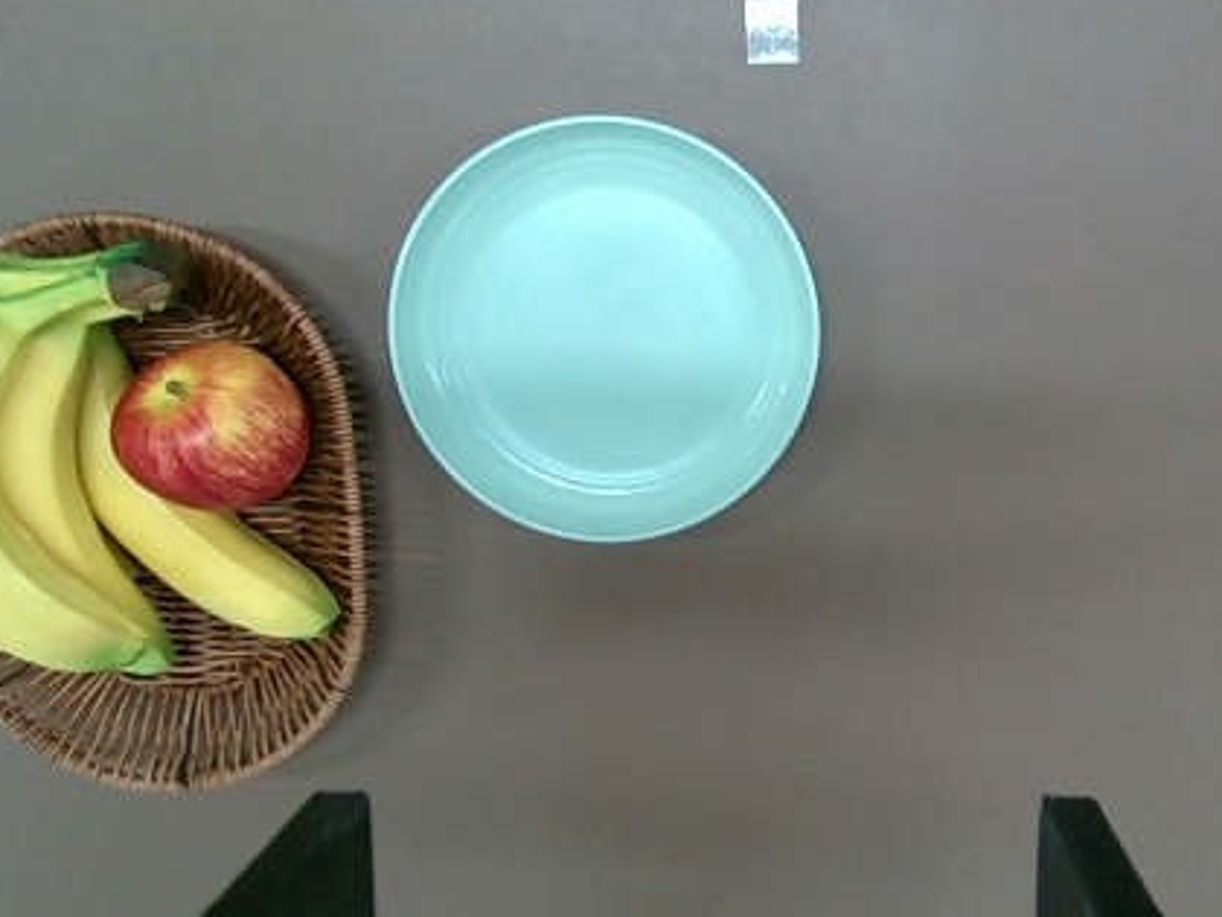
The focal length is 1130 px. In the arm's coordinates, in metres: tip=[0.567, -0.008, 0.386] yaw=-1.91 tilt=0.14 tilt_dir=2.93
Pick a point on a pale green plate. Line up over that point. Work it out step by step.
Pale green plate: at (603, 333)
Spot straight below the gripper: (743, 348)
Error right in the picture ≈ -0.065 m
Error up in the picture ≈ 0.008 m
Picture right, in the arm's axes = (cos(yaw), sin(yaw)) = (cos(-1.91), sin(-1.91)) = (-0.333, -0.943)
Picture up, in the arm's axes = (-sin(yaw), cos(yaw)) = (0.943, -0.333)
Move = error right × picture right + error up × picture up = -0.065 × (-0.333, -0.943) + 0.008 × (0.943, -0.333) = (0.029, 0.059) m
New position = tip + move = (0.567, -0.008) + (0.029, 0.059) = (0.596, 0.051) m
Distance to move = √(0.029² + 0.059²) = 0.066 m
Already lined up (within 0.02 m)? 0.066 ≥ 0.02, so no
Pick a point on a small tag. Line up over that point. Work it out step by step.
Small tag: at (772, 30)
Spot straight below the gripper: (743, 348)
Error right in the picture ≈ 0.016 m
Error up in the picture ≈ 0.146 m
Picture right, in the arm's axes = (cos(yaw), sin(yaw)) = (cos(-1.91), sin(-1.91)) = (-0.333, -0.943)
Picture up, in the arm's axes = (-sin(yaw), cos(yaw)) = (0.943, -0.333)
Move = error right × picture right + error up × picture up = 0.016 × (-0.333, -0.943) + 0.146 × (0.943, -0.333) = (0.132, -0.064) m
New position = tip + move = (0.567, -0.008) + (0.132, -0.064) = (0.699, -0.072) m
Distance to move = √(0.132² + (-0.064)²) = 0.147 m
Already lined up (within 0.02 m)? 0.147 ≥ 0.02, so no
